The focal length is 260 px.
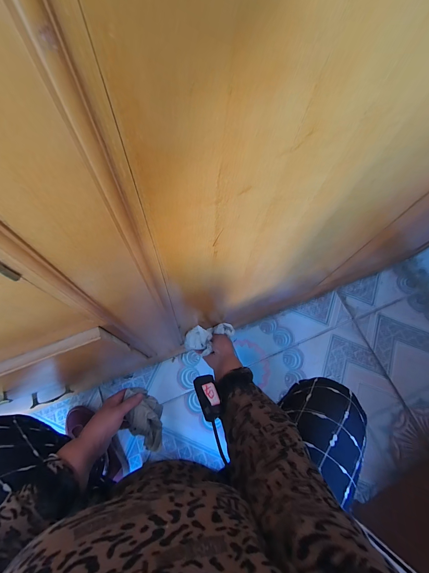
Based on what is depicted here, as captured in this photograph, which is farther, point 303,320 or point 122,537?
point 303,320

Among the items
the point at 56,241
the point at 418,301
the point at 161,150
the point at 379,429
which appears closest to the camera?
the point at 161,150

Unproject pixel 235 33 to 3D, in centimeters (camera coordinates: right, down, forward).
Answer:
(0.8, -9.8, 10.0)

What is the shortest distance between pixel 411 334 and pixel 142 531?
0.93 meters

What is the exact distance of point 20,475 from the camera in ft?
1.12

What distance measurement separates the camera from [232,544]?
206 millimetres

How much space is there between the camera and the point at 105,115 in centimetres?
10.8

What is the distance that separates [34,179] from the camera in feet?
0.39

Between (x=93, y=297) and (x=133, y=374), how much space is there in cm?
57.6

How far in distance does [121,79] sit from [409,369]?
971 millimetres

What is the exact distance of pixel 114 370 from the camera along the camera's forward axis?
2.389 ft

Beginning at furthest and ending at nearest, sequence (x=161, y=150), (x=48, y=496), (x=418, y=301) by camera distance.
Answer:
(x=418, y=301)
(x=48, y=496)
(x=161, y=150)

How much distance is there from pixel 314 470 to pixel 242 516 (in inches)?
4.54

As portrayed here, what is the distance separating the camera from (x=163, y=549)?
0.670 feet

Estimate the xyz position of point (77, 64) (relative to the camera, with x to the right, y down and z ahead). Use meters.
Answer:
(-0.047, -0.077, 0.089)

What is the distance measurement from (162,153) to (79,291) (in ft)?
0.46

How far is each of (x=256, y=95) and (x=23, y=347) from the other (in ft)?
1.06

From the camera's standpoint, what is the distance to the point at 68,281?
0.660 ft

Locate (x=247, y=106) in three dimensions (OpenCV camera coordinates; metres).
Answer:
(0.017, -0.091, 0.131)

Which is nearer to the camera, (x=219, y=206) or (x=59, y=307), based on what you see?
(x=219, y=206)

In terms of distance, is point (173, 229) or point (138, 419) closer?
point (173, 229)

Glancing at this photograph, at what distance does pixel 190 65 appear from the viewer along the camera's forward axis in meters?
0.10

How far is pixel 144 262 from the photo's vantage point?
0.736 feet
